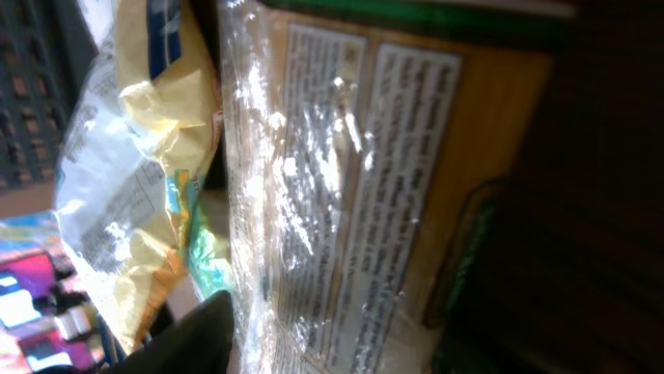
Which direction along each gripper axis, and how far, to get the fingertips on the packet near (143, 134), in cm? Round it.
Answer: 8 left / 3 up / 6 forward
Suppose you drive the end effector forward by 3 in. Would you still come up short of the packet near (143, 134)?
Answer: No.
